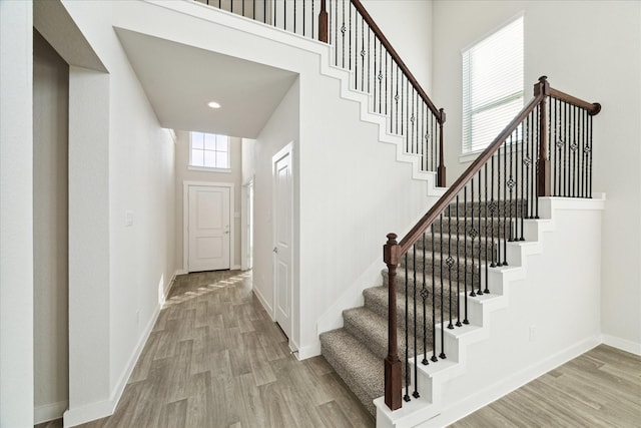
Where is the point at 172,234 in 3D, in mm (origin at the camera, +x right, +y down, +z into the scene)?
(-3066, 416, 5488)

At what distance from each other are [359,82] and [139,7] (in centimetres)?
284

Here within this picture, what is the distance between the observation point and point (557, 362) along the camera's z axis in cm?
229

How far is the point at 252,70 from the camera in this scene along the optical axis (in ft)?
7.88

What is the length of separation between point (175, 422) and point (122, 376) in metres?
0.68

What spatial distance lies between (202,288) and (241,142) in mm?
3570

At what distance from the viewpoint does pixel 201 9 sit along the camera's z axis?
2.10 meters

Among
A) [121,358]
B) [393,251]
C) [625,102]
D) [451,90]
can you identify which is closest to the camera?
[393,251]

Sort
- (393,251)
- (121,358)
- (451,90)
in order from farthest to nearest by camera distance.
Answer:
(451,90) → (121,358) → (393,251)

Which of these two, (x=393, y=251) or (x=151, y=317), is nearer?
(x=393, y=251)

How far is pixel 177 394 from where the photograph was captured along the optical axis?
78.9 inches

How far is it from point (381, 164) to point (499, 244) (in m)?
1.38

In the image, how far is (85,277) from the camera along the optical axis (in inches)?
69.4

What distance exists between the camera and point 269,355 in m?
2.54

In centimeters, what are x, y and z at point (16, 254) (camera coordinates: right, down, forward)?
(-98, 13, 85)

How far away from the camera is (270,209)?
3.48m

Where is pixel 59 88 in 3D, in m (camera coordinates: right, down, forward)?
(-1.79, -0.86, 1.82)

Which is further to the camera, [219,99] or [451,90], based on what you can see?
[451,90]

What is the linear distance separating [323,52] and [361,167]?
1.19 metres

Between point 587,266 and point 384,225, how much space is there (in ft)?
6.31

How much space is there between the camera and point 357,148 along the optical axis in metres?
2.77

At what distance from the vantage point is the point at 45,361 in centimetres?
180

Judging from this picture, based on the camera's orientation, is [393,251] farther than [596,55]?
No
